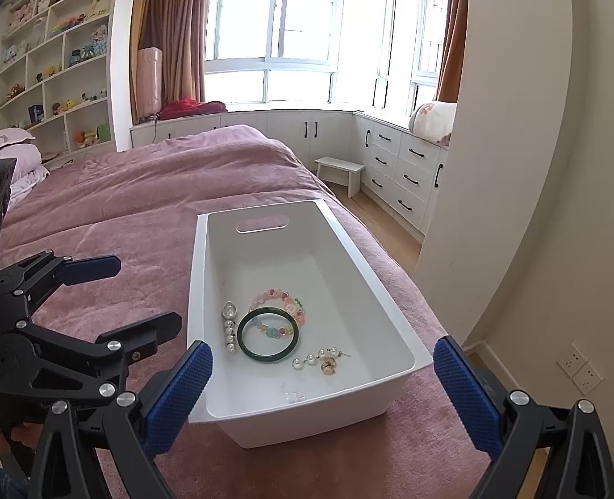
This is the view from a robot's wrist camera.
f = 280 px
(1) What distance is the bed seen at (x=154, y=197) from the camera at?
Solution: 0.647 meters.
(2) what is distance between the spot at pixel (x=519, y=320) and the spot at pixel (x=411, y=69)
Solution: 2.304 meters.
(3) How far away does the spot at pixel (x=184, y=405) sit from the point where this was shot?
Solution: 0.080 meters.
(4) Let me check the distance from the spot at pixel (x=336, y=246) to the bed seen at (x=154, y=197).
Solution: 0.565 meters.
